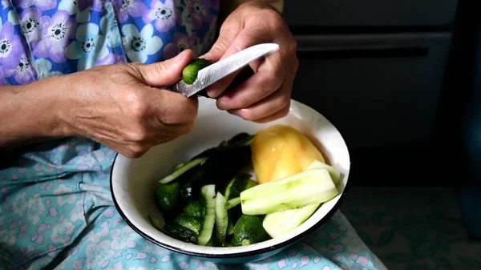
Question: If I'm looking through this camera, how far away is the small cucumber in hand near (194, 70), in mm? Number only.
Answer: 632

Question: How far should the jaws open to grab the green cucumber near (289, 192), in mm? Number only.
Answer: 30

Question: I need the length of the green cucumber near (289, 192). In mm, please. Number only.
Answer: 90

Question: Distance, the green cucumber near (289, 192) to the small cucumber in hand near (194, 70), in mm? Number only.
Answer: 149

